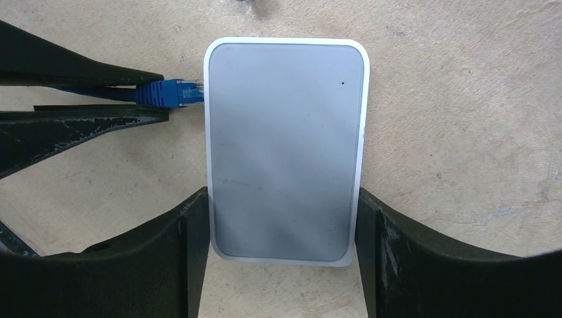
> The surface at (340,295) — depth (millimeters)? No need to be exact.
169 millimeters
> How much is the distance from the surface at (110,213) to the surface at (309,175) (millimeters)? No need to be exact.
135 millimeters
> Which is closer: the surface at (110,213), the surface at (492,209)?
the surface at (492,209)
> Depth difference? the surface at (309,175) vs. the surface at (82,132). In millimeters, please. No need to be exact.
26 millimeters
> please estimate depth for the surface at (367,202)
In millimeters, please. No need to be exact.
128 millimeters
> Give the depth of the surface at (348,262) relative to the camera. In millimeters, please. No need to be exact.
138 millimeters
